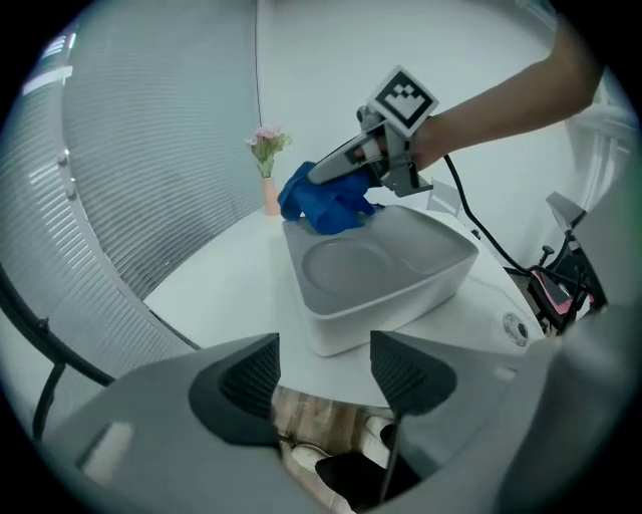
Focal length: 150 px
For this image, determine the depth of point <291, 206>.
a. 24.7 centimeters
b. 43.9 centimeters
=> a
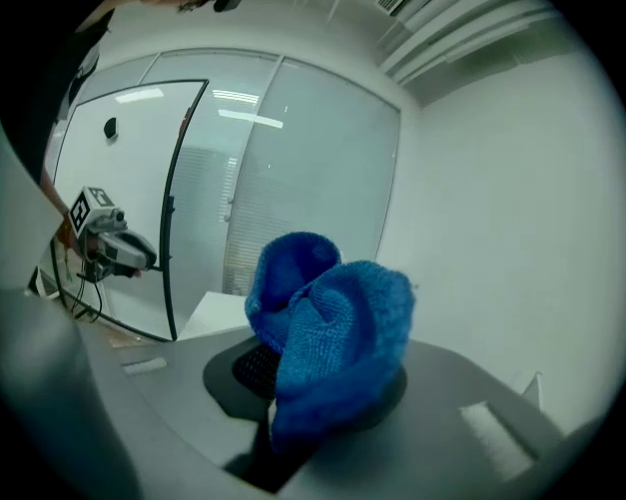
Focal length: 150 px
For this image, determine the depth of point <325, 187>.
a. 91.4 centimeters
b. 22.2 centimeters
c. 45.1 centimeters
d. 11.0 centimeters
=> a
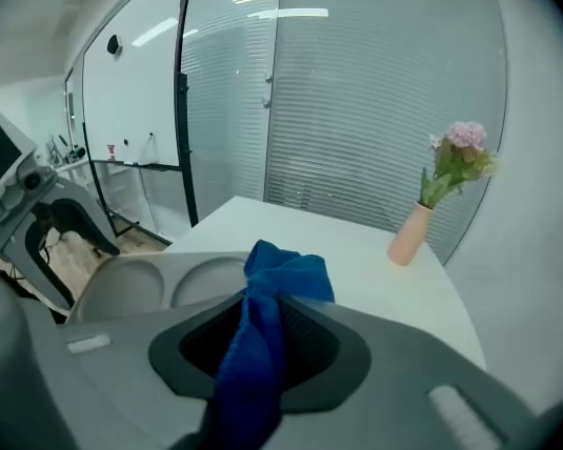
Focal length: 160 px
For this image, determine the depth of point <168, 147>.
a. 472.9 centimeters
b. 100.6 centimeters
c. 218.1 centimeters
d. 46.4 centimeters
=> d
